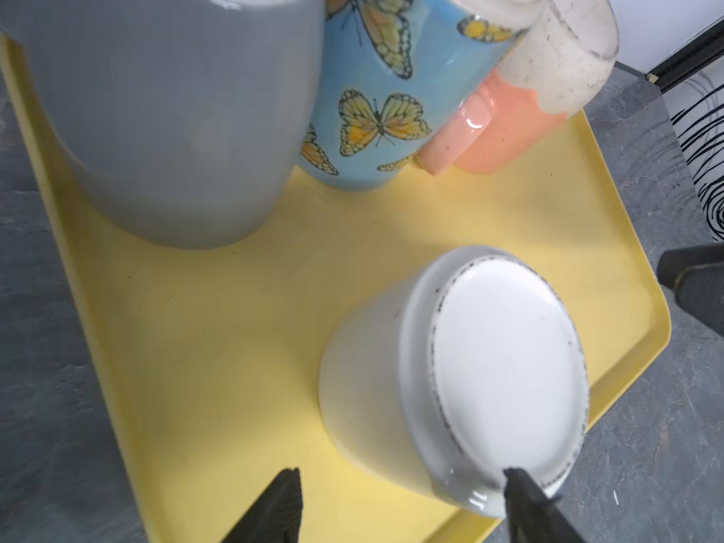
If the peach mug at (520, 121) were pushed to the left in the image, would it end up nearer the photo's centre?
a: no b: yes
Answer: b: yes
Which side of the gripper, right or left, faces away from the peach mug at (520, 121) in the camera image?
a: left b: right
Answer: a: left
